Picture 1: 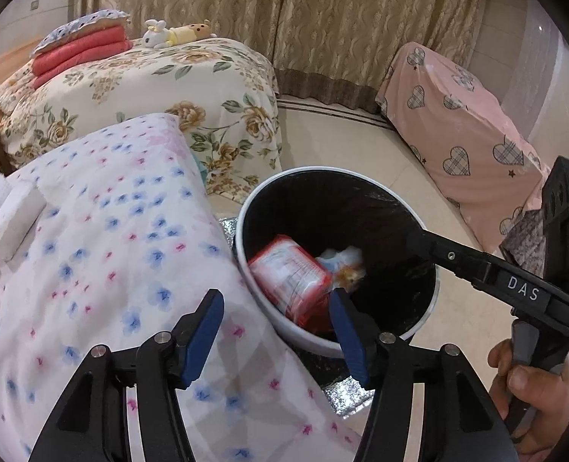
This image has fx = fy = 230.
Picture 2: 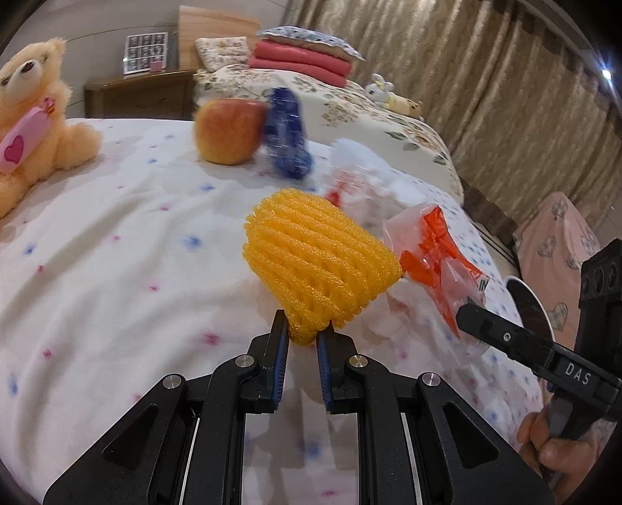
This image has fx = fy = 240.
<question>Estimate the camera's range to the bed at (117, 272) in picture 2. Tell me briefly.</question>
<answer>Around 128 millimeters.</answer>
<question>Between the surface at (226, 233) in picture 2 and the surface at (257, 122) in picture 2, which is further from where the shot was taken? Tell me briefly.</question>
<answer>Probably the surface at (257, 122) in picture 2.</answer>
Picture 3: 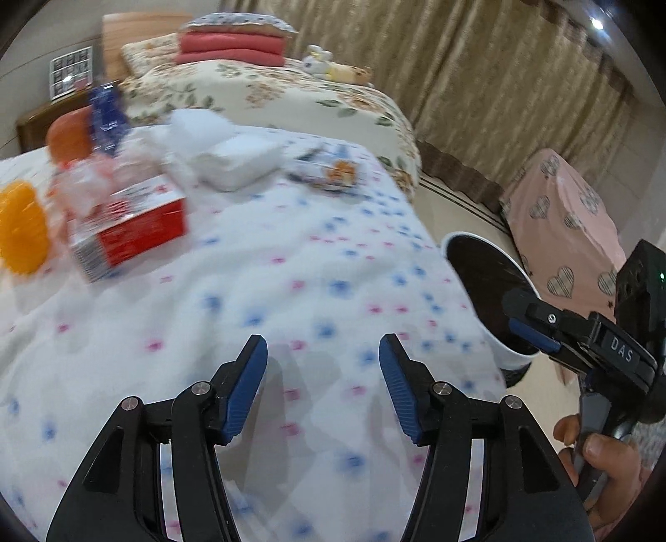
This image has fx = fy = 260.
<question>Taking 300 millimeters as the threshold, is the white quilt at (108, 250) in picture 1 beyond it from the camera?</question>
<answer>No.</answer>
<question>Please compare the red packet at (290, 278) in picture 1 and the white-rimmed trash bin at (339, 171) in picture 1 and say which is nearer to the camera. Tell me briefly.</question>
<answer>The red packet is the nearer one.</answer>
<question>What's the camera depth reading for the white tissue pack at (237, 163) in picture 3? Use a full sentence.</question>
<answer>The camera is 198 millimeters from the white tissue pack at (237, 163) in picture 3.</answer>
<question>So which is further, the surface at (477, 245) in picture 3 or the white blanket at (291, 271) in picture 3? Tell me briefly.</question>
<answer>The surface at (477, 245) in picture 3 is more distant.</answer>
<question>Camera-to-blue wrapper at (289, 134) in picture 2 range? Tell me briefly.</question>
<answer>I'd say 218 millimeters.</answer>
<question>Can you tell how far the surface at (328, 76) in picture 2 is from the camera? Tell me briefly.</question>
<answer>About 1019 millimeters.</answer>
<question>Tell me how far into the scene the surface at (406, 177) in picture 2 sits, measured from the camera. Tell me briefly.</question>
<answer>About 377 millimeters from the camera.</answer>
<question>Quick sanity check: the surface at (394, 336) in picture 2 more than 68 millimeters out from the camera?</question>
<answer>Yes.</answer>
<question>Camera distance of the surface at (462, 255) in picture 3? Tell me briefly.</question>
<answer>Roughly 339 millimeters.</answer>
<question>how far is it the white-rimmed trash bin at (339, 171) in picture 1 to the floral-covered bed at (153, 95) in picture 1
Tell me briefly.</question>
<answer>706 millimeters</answer>
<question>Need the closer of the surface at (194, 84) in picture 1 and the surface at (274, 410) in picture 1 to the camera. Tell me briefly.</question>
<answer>The surface at (274, 410) in picture 1 is nearer.</answer>
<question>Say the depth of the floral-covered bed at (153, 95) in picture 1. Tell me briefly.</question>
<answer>Approximately 589 millimeters.</answer>
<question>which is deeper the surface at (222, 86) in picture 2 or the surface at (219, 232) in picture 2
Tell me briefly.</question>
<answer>The surface at (222, 86) in picture 2, it's more distant.</answer>
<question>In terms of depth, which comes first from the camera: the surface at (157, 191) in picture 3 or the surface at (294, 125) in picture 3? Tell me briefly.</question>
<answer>The surface at (157, 191) in picture 3 is closest.</answer>
